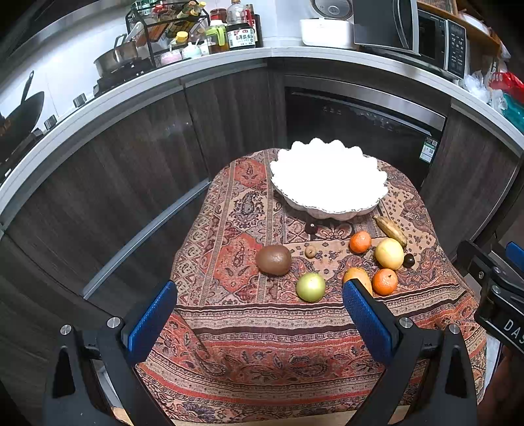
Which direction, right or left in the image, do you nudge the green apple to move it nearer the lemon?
Right.

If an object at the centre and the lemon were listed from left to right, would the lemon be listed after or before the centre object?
After.

